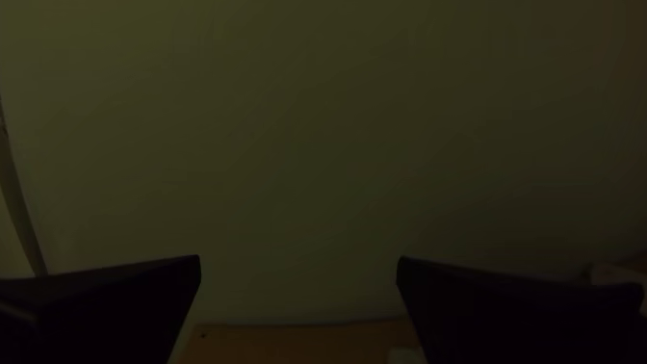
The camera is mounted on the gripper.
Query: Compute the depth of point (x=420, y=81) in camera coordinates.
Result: Point (x=420, y=81) sits 40cm from the camera.
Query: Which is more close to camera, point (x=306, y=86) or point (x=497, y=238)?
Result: Comparing point (x=306, y=86) and point (x=497, y=238), the smaller distance from the camera belongs to point (x=306, y=86).
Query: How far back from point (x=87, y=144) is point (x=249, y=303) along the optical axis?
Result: How much farther point (x=249, y=303) is than point (x=87, y=144) from the camera: 10cm.
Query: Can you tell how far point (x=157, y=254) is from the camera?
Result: The z-distance from the camera to point (x=157, y=254) is 47cm.
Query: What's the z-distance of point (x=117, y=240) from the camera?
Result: Point (x=117, y=240) lies at roughly 46cm from the camera.
